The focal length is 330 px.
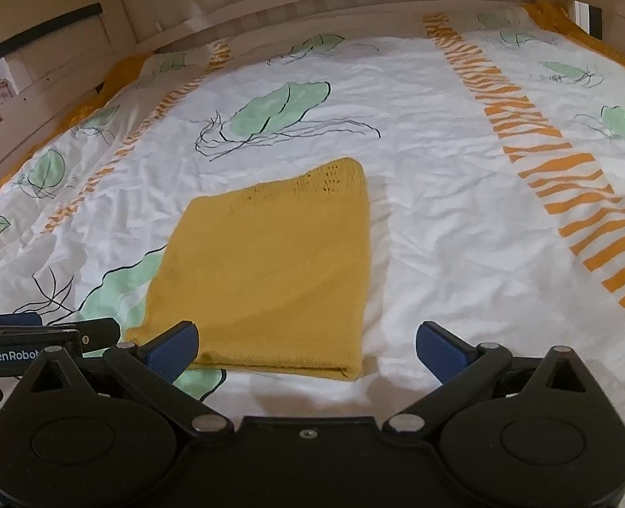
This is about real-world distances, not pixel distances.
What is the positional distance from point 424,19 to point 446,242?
1.066 metres

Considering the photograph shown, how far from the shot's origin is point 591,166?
25.7cm

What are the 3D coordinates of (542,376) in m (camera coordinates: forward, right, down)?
(0.065, 0.057, 0.031)

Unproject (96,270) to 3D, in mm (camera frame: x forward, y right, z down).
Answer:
(367, -277, 22)

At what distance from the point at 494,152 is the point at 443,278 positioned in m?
0.208

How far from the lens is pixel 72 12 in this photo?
2.684 feet

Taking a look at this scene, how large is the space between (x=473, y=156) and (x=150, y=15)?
1.539 meters

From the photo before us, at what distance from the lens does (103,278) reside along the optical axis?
0.350 m

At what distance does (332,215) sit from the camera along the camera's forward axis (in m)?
0.296

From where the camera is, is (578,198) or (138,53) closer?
(578,198)

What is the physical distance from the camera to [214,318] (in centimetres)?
25.8

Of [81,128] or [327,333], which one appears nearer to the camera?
[327,333]

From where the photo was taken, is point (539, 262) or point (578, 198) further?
point (578, 198)

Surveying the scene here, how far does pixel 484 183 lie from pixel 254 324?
0.840 ft

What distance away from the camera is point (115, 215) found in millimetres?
463

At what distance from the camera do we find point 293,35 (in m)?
1.063

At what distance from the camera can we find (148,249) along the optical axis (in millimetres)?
373
